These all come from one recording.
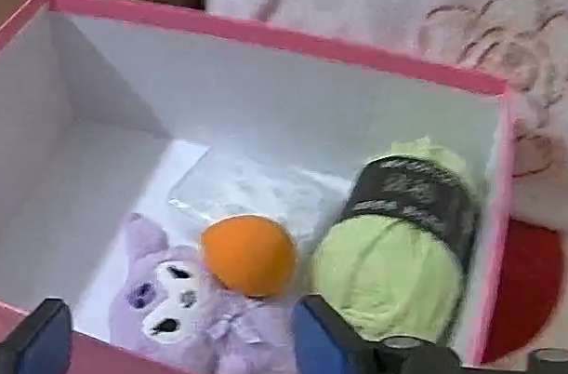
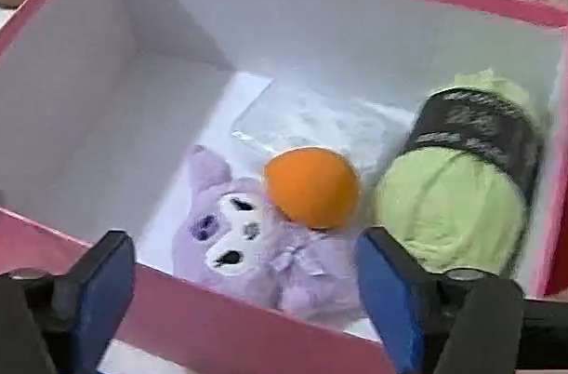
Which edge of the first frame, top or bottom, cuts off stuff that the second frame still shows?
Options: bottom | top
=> bottom
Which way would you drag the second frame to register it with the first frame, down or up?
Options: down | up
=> down
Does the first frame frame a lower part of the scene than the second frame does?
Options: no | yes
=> no
